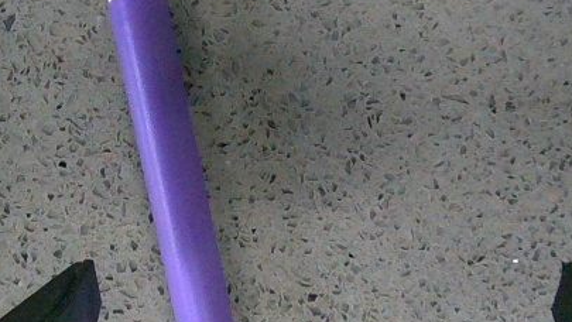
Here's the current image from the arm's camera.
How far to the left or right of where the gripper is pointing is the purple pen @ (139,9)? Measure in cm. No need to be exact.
left: 4 centimetres
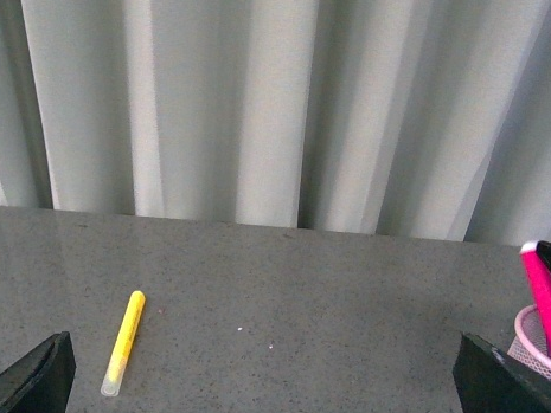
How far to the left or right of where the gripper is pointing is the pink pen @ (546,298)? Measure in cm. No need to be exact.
right: 23 centimetres
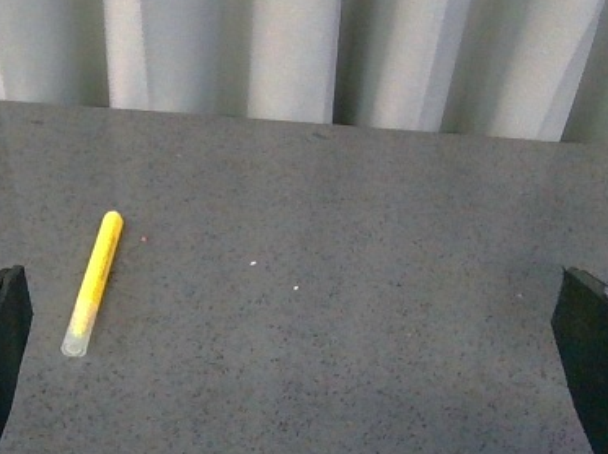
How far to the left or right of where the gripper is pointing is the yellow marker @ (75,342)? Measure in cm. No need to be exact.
left: 10 centimetres
